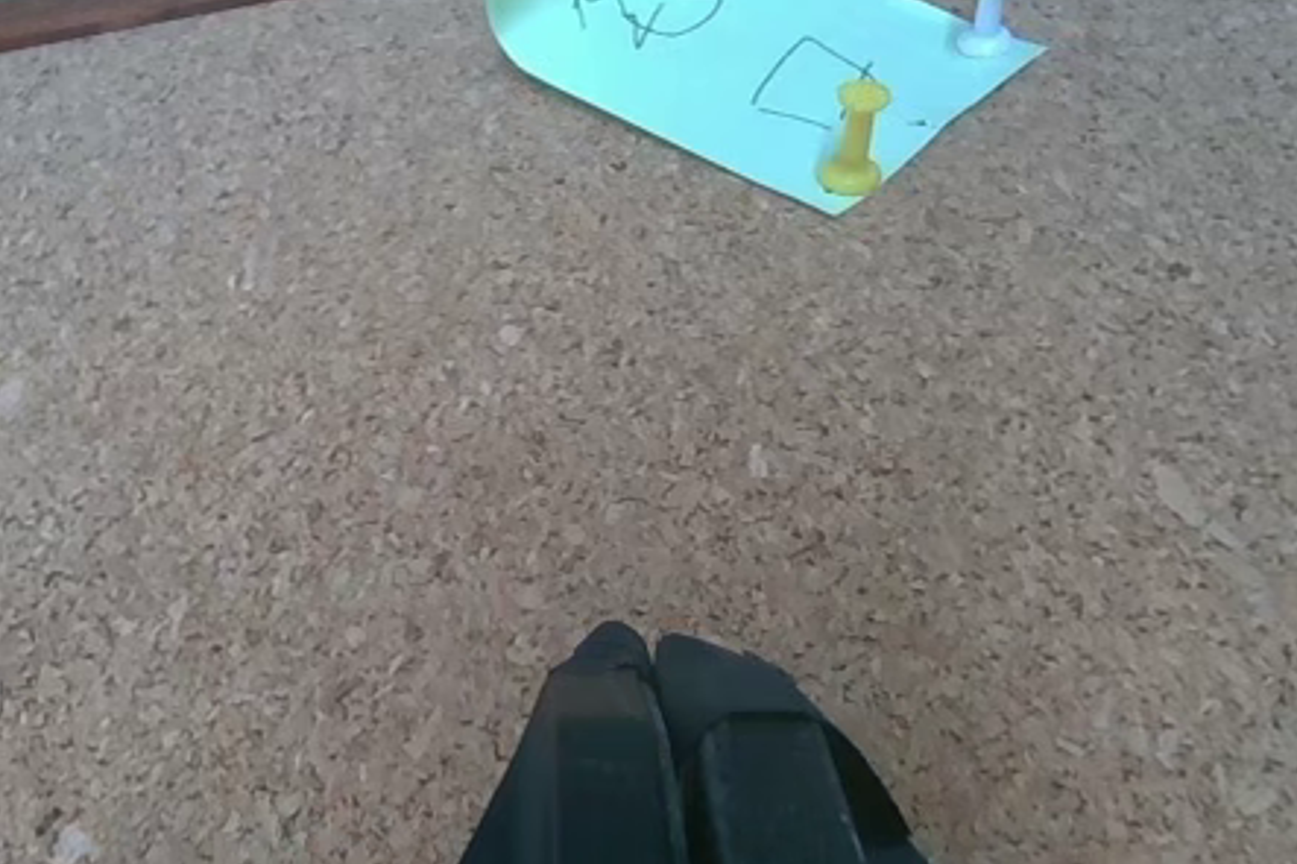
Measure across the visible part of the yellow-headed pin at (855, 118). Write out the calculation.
Actual span ≈ 1.4 cm
Edges: (847, 193), (860, 76)
Span in the image = √((860 − 847)² + (193 − 76)²) = 118 px
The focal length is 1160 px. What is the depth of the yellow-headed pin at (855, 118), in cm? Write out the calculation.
Depth = focal length × actual span ÷ span in the image = 1160 × 1.4 ÷ 118 = 13.8 cm
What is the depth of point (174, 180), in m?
0.170
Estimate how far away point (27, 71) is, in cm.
19.7
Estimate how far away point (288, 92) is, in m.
0.182
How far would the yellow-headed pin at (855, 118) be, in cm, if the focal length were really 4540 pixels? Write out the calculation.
Depth = focal length × actual span ÷ span in the image = 4540 × 1.4 ÷ 118 = 53.9 cm
